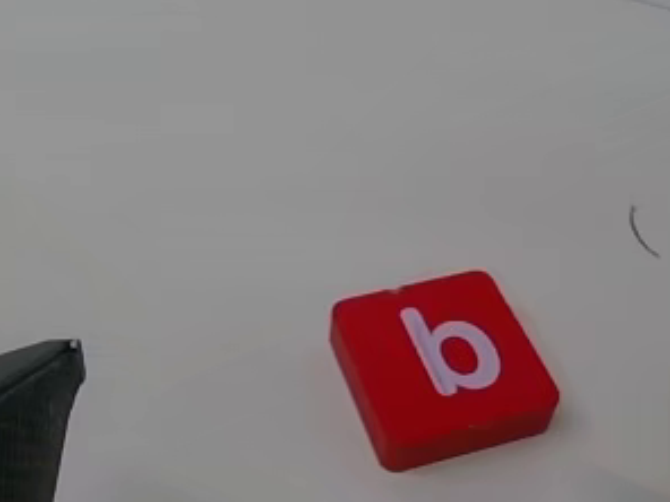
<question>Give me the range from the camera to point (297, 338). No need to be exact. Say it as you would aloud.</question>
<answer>One hundred seventy-six millimetres.</answer>
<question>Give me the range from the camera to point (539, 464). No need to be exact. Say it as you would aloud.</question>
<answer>One hundred sixty millimetres.</answer>
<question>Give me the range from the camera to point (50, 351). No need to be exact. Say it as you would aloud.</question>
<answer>Ninety-four millimetres.</answer>
